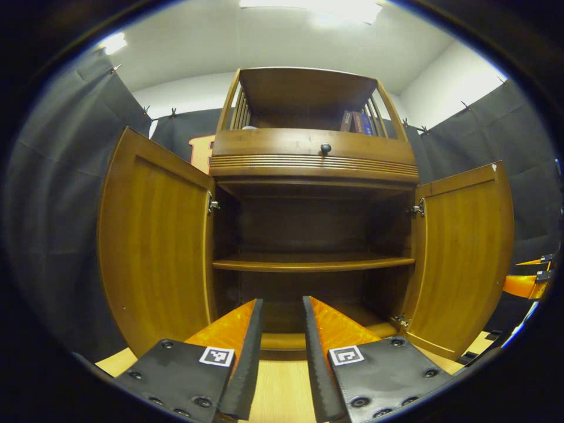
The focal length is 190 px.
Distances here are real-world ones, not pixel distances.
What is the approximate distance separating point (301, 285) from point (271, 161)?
640 millimetres

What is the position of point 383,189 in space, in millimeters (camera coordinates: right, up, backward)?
(297, 74, -488)

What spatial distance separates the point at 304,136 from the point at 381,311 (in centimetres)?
76.6

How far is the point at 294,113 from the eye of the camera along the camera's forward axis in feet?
3.12

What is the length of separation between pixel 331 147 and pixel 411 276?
48.9 cm

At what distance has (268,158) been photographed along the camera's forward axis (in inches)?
18.60

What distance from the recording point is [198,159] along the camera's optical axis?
1023 mm

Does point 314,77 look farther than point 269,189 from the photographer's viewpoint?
Yes

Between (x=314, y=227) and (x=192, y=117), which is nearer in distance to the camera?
(x=314, y=227)

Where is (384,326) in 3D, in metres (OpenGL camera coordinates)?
(0.365, -0.460, -0.471)

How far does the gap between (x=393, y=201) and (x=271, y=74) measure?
79.7cm

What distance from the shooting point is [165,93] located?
1.20 meters

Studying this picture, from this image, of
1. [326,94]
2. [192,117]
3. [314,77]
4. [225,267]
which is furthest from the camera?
[192,117]

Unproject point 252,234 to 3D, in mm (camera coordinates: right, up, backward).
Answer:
(-129, -117, -820)

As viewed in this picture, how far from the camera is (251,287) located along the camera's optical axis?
0.79 meters

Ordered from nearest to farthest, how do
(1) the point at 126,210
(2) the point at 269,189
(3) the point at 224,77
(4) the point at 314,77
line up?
(1) the point at 126,210 → (2) the point at 269,189 → (4) the point at 314,77 → (3) the point at 224,77

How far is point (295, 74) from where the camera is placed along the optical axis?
2.058 ft

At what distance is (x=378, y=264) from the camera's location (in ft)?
1.44

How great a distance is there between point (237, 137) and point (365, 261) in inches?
21.45

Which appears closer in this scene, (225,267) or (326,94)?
(225,267)

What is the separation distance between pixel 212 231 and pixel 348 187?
404 mm

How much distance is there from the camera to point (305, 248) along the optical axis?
832mm

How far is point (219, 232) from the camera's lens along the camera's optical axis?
1.790 ft
